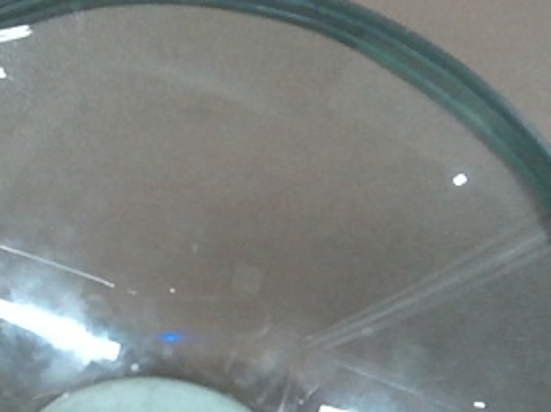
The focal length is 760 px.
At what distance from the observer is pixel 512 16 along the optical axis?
18.7 cm

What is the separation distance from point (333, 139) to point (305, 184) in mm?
12

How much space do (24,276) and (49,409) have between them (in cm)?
4.3

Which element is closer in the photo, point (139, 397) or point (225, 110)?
point (139, 397)

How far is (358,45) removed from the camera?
0.184m

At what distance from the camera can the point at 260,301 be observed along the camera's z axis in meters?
0.185

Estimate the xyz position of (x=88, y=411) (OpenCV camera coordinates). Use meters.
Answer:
(-0.038, 0.042, 0.149)

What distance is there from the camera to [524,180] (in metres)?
0.188

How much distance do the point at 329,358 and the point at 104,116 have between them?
0.262 ft

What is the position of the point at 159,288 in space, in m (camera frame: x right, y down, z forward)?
(-0.029, 0.020, 0.183)

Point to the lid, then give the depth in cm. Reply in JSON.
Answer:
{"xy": [147, 188], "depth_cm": 18.3}

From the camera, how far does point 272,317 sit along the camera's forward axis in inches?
7.30

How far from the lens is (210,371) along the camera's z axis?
18.3cm

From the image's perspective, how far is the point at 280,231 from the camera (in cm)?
18.6

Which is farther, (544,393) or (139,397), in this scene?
(544,393)

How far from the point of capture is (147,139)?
0.182 meters
